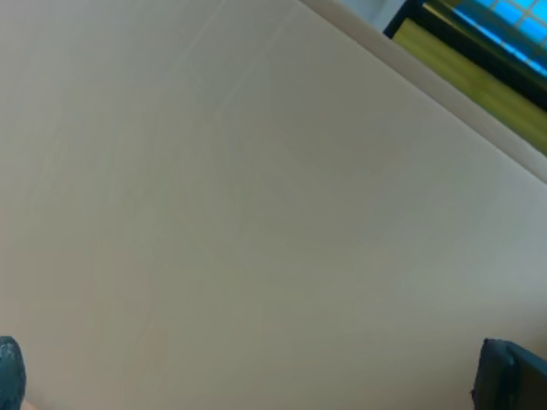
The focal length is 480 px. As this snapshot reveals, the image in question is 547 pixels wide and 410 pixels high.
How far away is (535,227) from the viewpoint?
2.380ft

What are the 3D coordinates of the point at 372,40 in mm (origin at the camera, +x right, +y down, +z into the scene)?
(148, -247, 712)

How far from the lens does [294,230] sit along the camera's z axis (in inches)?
28.60

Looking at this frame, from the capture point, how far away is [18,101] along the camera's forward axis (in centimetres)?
71.6

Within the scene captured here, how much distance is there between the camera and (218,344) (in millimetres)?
737

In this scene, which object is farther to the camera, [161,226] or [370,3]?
[370,3]

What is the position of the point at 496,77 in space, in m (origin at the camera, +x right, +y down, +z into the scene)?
(1.068, -0.614, 2.301)

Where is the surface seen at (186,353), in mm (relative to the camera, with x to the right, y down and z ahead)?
(-134, 227, 738)

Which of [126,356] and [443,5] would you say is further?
[443,5]

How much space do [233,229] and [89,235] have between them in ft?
0.733

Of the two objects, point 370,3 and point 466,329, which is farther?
point 370,3

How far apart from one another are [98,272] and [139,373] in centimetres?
17.0

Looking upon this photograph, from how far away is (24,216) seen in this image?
28.64 inches

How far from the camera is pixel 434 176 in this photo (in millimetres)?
721

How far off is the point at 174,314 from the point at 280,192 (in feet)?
0.814

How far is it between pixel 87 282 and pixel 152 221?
13.9cm

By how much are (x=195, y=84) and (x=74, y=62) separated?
190 millimetres

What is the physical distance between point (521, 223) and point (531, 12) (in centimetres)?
195.9

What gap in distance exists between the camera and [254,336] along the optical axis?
2.415 feet

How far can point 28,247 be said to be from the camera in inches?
28.75

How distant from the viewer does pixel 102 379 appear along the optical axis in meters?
0.741
